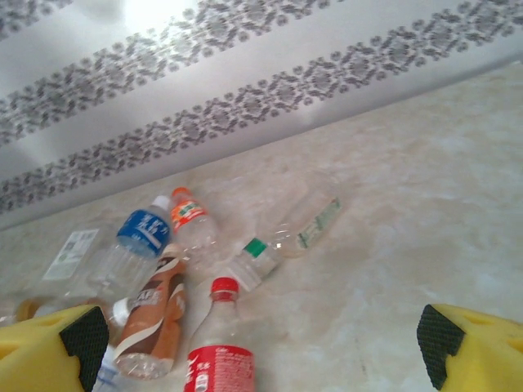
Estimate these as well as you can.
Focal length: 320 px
Input: Say whether the red-labelled bottle at (221, 365) is less than 400 mm from the pincer tips. True or false?
Output: true
Input: Compute the distance between the fingertips and the blue-labelled bottle at (120, 269). In millimeters, please.
Output: 402 mm
